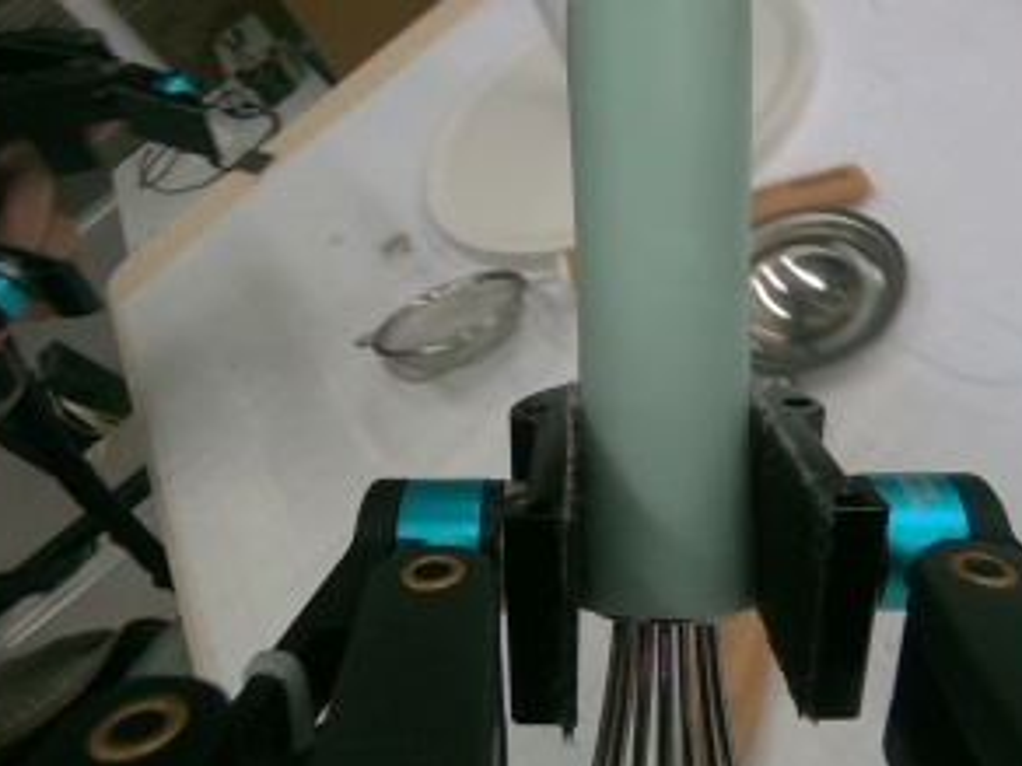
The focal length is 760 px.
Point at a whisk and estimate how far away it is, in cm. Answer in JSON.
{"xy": [666, 662], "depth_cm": 8.9}
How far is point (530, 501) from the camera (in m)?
0.078
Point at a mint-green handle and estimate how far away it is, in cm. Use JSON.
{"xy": [659, 50], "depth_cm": 8.7}
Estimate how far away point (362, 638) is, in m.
0.061
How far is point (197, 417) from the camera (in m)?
0.399
